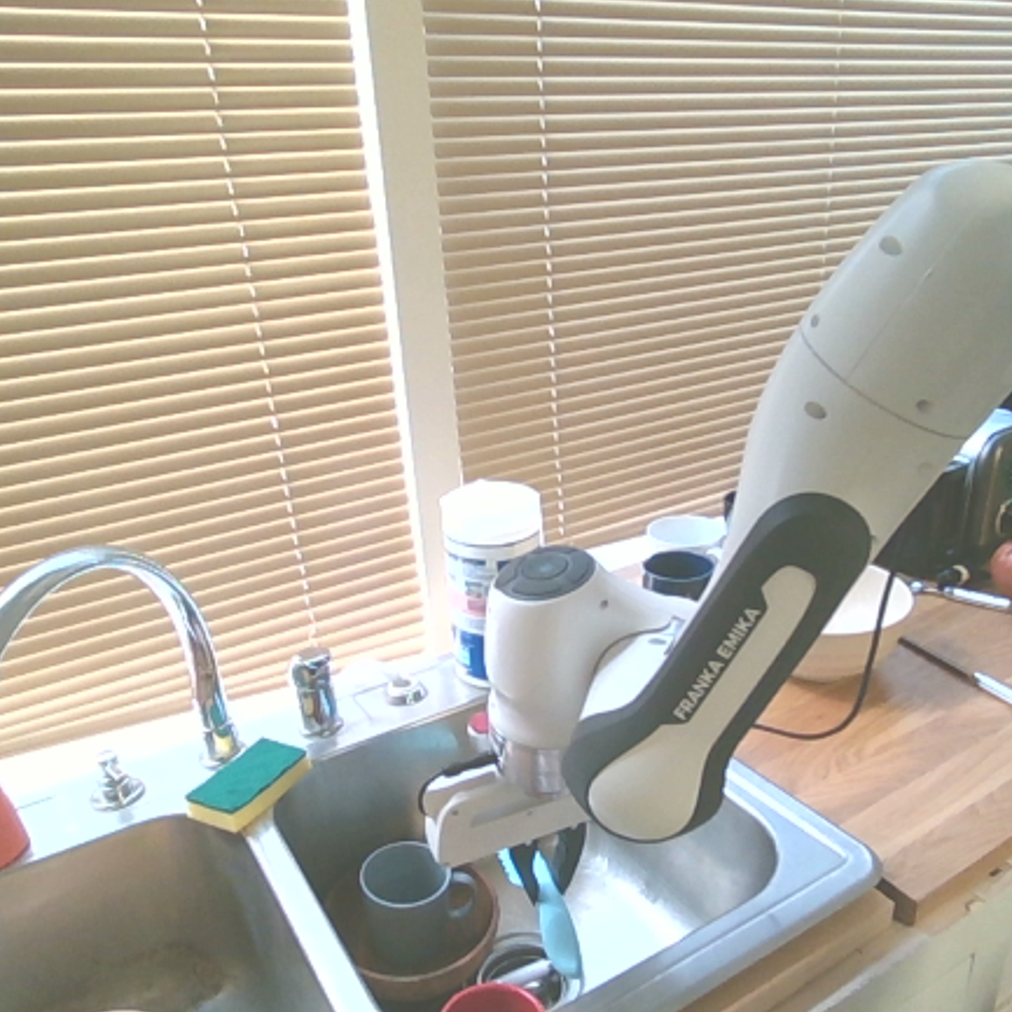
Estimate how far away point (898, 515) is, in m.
0.470
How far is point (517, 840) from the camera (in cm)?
73.6
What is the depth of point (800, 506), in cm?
46.0
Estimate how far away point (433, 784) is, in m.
0.690
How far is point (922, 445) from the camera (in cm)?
45.0
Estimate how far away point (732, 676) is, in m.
0.495
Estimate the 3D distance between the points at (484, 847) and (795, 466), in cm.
41.0
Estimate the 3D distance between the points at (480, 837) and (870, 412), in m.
0.441
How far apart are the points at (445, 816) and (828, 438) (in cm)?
39.9
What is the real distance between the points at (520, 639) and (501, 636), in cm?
1.7
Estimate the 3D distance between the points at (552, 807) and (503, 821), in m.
0.042
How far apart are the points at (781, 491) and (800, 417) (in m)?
0.039
